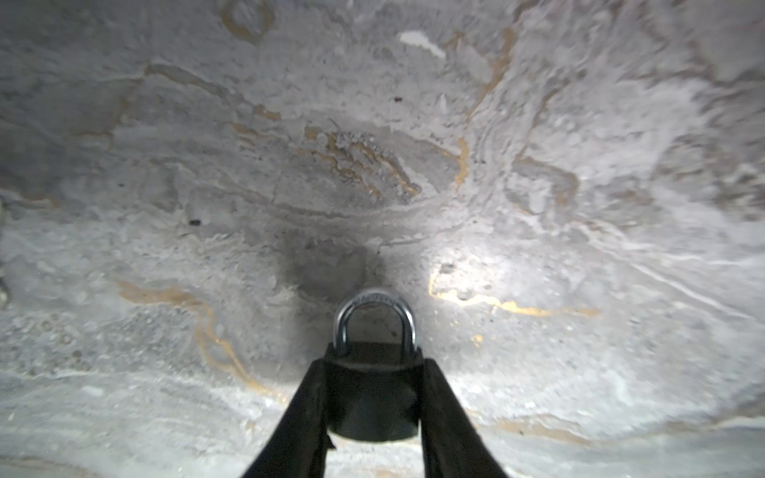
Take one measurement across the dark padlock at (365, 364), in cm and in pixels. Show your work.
Physical size ≈ 3.1 cm
Edge pixels: (325, 364), (422, 364)
Apparent size = 422 - 325 = 97 px
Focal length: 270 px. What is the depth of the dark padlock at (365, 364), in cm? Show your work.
Distance from the camera = focal length × physical size / apparent size = 270 × 3.1 / 97 = 8.6 cm
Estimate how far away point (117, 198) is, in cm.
8.7
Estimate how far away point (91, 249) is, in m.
0.09
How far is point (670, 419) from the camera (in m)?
0.12
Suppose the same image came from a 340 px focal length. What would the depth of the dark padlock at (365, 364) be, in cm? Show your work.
Distance from the camera = focal length × physical size / apparent size = 340 × 3.1 / 97 = 10.9 cm
